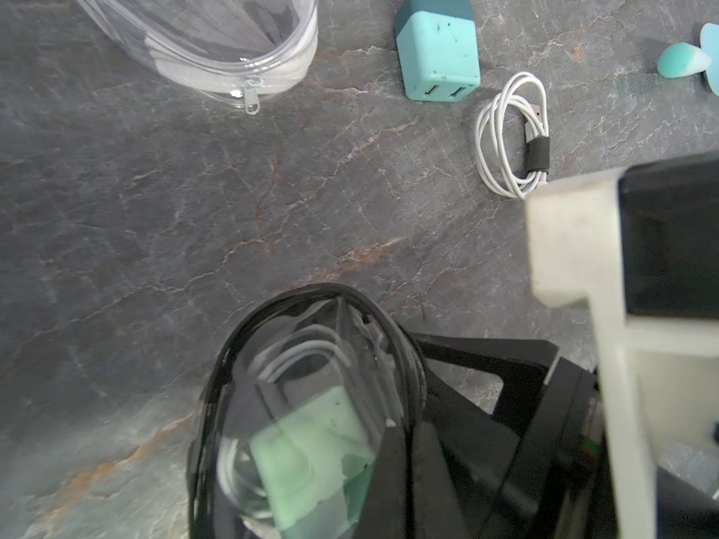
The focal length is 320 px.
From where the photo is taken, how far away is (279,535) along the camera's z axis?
0.109m

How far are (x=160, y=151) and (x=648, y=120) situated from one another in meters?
0.386

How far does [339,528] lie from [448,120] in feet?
0.649

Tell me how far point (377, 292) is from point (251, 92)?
107 mm

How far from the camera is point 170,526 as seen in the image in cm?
14.8

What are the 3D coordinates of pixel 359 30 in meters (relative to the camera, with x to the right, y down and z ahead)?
(0.001, -0.125, 0.180)

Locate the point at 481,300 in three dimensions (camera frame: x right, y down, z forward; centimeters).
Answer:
(7.9, 1.9, 20.2)

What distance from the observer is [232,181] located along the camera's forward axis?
6.25 inches

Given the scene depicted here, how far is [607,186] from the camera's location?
0.054 metres

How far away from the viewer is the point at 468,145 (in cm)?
20.2

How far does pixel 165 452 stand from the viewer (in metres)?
0.148

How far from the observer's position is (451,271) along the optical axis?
0.195m

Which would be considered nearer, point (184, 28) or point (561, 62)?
point (184, 28)

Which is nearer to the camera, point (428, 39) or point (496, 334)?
point (428, 39)

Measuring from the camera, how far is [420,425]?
8.3 centimetres

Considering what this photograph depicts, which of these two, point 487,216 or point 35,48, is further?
point 487,216

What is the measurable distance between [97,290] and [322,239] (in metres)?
0.091

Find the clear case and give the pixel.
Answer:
(213, 36)
